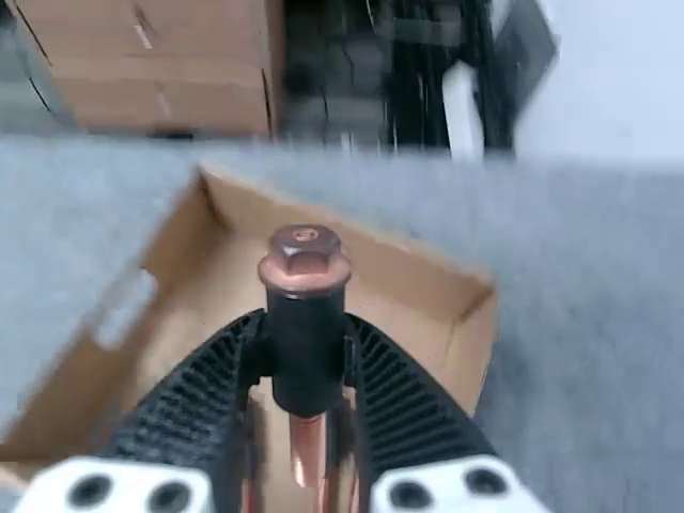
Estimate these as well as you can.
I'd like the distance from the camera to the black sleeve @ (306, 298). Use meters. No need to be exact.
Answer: Around 0.11 meters
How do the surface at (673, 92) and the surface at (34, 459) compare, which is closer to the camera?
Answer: The surface at (34, 459)
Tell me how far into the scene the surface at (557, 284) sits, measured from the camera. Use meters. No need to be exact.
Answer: Around 0.32 meters
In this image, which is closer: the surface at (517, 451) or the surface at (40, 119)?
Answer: The surface at (517, 451)
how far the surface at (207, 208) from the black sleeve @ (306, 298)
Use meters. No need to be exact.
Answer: Around 0.22 meters
